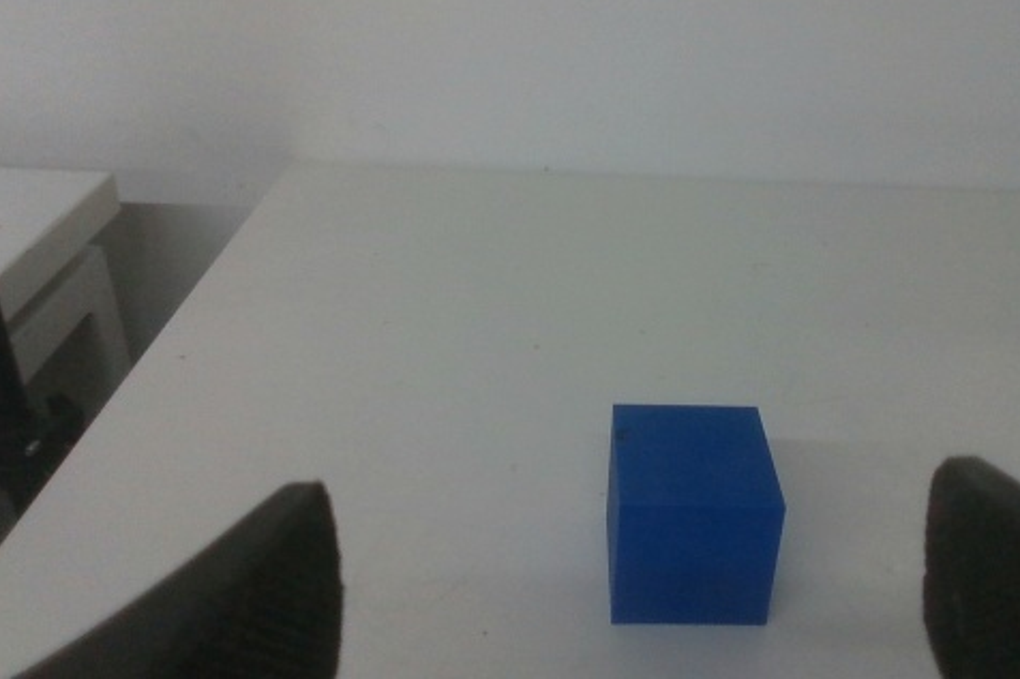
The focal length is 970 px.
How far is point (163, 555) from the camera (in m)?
0.336
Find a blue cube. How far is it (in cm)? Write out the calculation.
Pixel: (697, 504)
Endpoints: (693, 621), (696, 407)
Size in pixels = sqrt((696 - 693)**2 + (621 - 407)**2) = 214 px
True size ~ 6.8 cm
Distance = focal length * true size / size in pixels = 970 * 6.8 / 214 = 30.8 cm
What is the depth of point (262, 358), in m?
0.443
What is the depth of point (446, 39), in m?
0.603
